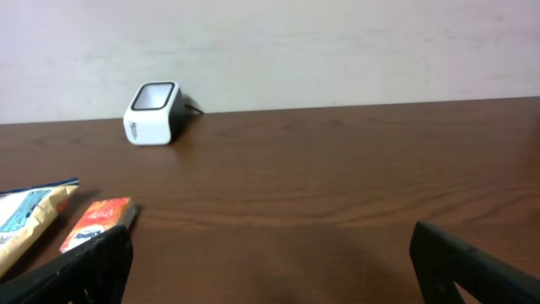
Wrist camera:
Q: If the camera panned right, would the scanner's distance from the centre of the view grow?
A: yes
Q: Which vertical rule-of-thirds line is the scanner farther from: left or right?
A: right
